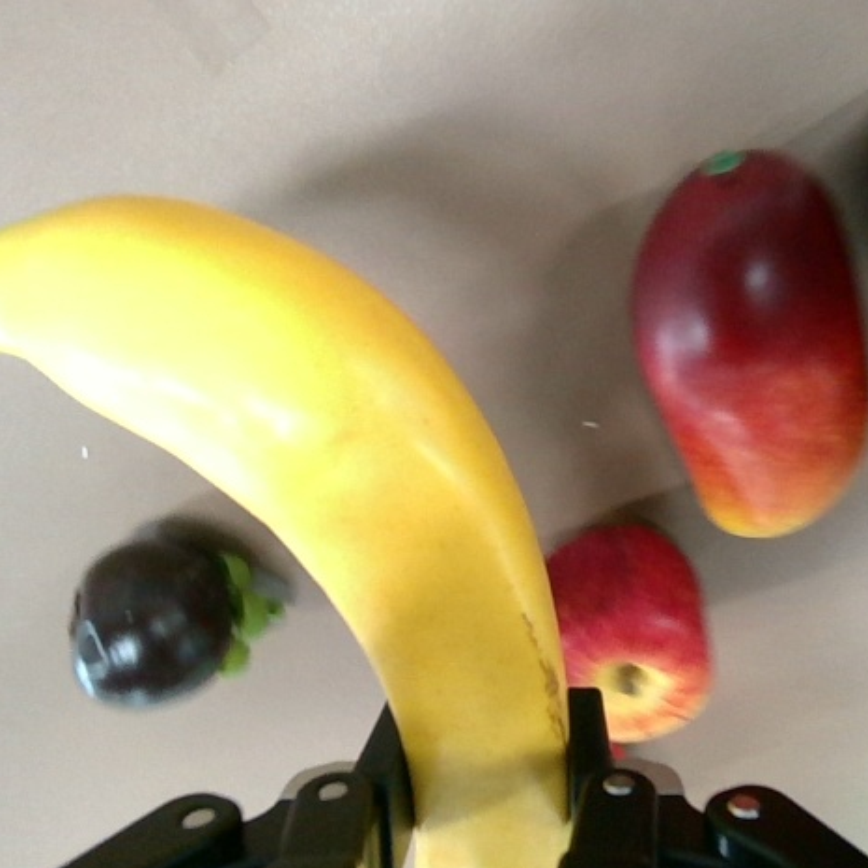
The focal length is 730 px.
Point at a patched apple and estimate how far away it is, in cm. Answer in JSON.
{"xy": [624, 583], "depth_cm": 24.2}
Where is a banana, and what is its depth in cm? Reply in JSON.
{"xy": [206, 331], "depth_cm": 9.2}
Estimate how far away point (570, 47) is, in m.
0.20
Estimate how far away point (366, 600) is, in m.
0.11
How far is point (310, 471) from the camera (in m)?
0.10
